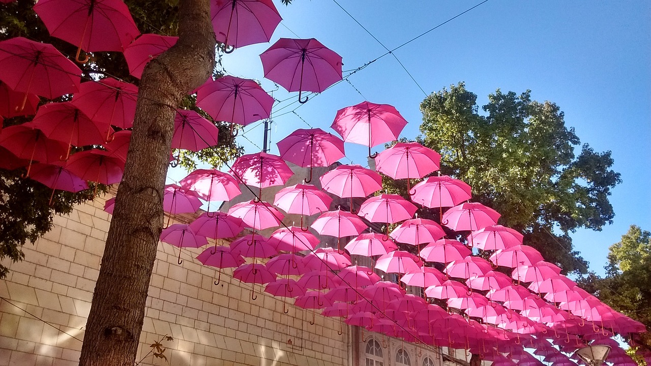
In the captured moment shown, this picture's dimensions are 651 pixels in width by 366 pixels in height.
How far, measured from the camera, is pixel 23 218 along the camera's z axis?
6.55 metres

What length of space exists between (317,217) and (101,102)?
41.0ft

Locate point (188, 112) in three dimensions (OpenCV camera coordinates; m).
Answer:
(-1.86, -0.95, 6.36)

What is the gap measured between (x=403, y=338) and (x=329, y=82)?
10897 mm

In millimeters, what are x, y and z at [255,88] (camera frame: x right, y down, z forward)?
(-985, -1336, 6613)

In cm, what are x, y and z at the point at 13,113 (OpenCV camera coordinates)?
(-398, -89, 599)

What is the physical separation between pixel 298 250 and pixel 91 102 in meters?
5.10

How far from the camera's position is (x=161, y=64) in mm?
3852

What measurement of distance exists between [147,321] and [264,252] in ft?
8.95

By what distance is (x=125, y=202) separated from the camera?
131 inches

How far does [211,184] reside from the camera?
823cm

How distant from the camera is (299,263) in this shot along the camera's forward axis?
1059 centimetres

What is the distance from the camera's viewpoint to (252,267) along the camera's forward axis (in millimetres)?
10273

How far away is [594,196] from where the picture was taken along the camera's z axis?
17234mm

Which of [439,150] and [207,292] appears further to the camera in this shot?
[439,150]

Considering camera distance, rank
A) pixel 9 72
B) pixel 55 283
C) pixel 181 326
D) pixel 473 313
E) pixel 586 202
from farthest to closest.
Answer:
pixel 586 202 > pixel 473 313 > pixel 181 326 > pixel 55 283 > pixel 9 72

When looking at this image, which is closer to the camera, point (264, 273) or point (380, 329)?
point (264, 273)

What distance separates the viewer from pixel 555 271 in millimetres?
11703

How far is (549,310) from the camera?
13391 millimetres

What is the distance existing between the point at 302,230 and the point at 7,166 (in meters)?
4.79

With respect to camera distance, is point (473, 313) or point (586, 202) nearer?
point (473, 313)

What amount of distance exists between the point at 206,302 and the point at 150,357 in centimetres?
189

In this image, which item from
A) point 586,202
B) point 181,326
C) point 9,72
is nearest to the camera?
point 9,72
